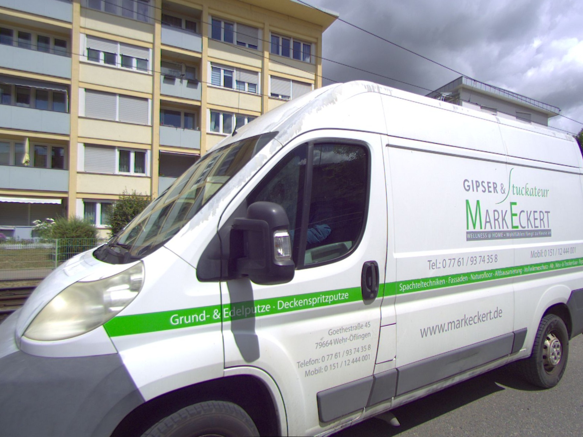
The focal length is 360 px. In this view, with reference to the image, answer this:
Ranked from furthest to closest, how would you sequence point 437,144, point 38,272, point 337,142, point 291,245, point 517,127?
1. point 38,272
2. point 517,127
3. point 337,142
4. point 437,144
5. point 291,245

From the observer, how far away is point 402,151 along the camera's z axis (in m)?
2.42

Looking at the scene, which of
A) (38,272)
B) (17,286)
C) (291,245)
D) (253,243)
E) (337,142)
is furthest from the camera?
(38,272)

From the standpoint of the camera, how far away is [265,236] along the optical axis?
2.38m

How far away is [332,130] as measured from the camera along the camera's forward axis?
3256 millimetres

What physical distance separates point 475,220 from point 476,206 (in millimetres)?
105

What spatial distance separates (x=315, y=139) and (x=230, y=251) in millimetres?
1412

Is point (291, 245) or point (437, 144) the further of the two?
point (437, 144)

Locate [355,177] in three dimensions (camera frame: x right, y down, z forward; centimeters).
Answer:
(40, -24, 223)

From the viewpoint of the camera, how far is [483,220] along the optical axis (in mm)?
2833

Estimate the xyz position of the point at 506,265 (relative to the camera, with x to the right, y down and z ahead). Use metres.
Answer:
(1.79, 0.37, 3.00)

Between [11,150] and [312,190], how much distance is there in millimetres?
19225

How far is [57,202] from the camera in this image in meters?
17.8

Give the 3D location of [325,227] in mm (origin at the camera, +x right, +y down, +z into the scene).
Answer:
(202, 50, 2099)

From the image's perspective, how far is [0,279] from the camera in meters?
9.49

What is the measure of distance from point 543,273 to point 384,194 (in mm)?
1796

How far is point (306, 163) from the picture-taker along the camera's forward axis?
10.0 feet

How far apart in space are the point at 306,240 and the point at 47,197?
61.1 feet

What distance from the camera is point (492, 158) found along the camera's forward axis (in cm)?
298

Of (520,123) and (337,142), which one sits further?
(520,123)

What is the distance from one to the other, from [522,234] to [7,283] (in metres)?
11.0

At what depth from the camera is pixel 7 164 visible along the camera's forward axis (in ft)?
52.6

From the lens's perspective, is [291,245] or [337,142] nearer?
[291,245]
